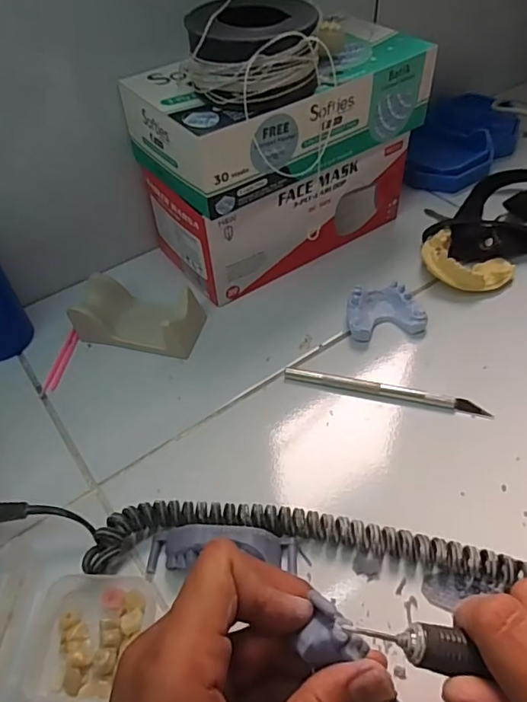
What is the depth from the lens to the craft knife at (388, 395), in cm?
35.7
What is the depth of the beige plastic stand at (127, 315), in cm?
40.1
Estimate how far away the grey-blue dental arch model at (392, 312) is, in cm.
40.4
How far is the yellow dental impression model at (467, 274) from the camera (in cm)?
43.0
